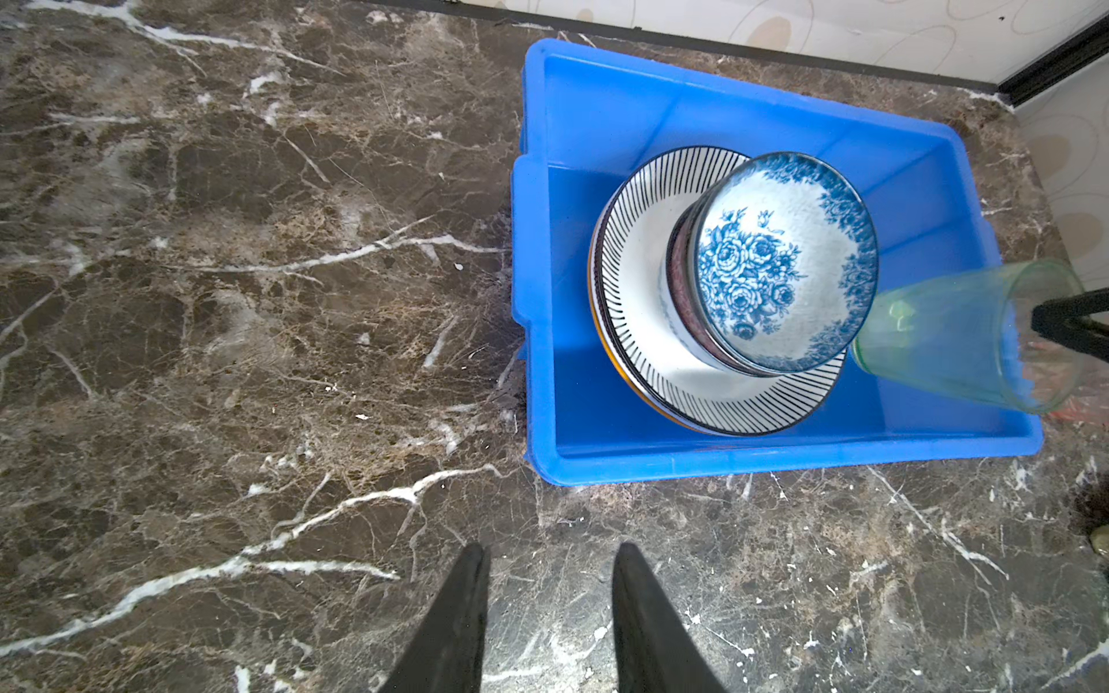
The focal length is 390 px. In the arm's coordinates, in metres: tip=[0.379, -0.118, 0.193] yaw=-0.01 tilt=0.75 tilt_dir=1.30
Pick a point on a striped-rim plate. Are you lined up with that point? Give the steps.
Striped-rim plate: pixel (636, 287)
Spot straight below the gripper: (483, 497)
Gap right in the picture ≈ 0.103 m
Gap up in the picture ≈ 0.137 m
Picture right, in the arm's axes = (cos(yaw), sin(yaw)) = (cos(-0.01), sin(-0.01)) = (1.000, -0.010)
Picture up, in the arm's axes = (-sin(yaw), cos(yaw)) = (0.010, 1.000)
Move = gap right × picture right + gap up × picture up = 0.103 × (1.000, -0.010) + 0.137 × (0.010, 1.000) = (0.104, 0.136) m
Target = tip + move = (0.379, -0.118) + (0.104, 0.136) = (0.483, 0.018) m
Length of the move = √(0.104² + 0.136²) = 0.171 m
Lined up (within 0.02 m)? 0.171 ≥ 0.02, so no
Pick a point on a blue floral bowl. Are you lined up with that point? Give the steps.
Blue floral bowl: pixel (774, 270)
Spot straight below the gripper: (483, 497)
Gap right in the picture ≈ 0.186 m
Gap up in the picture ≈ 0.139 m
Picture right, in the arm's axes = (cos(yaw), sin(yaw)) = (cos(-0.01), sin(-0.01)) = (1.000, -0.010)
Picture up, in the arm's axes = (-sin(yaw), cos(yaw)) = (0.010, 1.000)
Move = gap right × picture right + gap up × picture up = 0.186 × (1.000, -0.010) + 0.139 × (0.010, 1.000) = (0.187, 0.137) m
Target = tip + move = (0.379, -0.118) + (0.187, 0.137) = (0.566, 0.019) m
Length of the move = √(0.187² + 0.137²) = 0.232 m
Lined up (within 0.02 m)? 0.232 ≥ 0.02, so no
